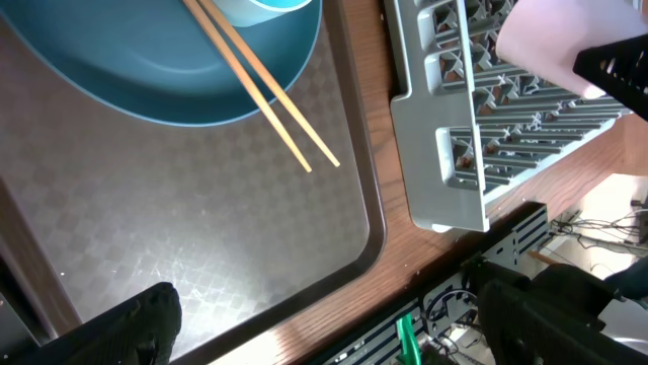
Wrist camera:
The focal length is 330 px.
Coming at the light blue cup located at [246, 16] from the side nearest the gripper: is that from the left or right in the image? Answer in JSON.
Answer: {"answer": "right"}
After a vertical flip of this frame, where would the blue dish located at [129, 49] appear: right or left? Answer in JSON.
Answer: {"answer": "left"}
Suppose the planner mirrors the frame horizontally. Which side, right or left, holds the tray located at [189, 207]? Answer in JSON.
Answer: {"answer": "right"}
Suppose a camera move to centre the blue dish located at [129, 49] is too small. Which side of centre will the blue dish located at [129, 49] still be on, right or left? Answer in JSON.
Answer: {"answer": "left"}
